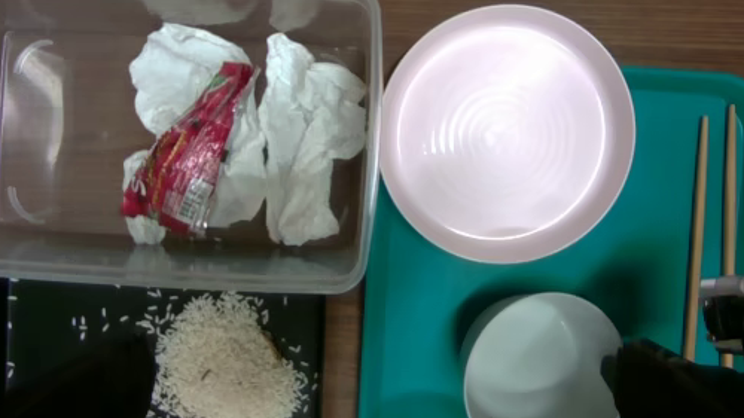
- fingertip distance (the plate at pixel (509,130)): 30.1 centimetres
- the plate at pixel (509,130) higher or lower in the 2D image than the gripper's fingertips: higher
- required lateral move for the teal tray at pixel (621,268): right
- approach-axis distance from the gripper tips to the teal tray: 24.1 centimetres
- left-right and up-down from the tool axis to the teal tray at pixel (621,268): 18.4 centimetres to the right, 15.3 centimetres down
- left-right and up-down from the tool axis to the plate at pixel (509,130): 9.4 centimetres to the right, 5.3 centimetres down
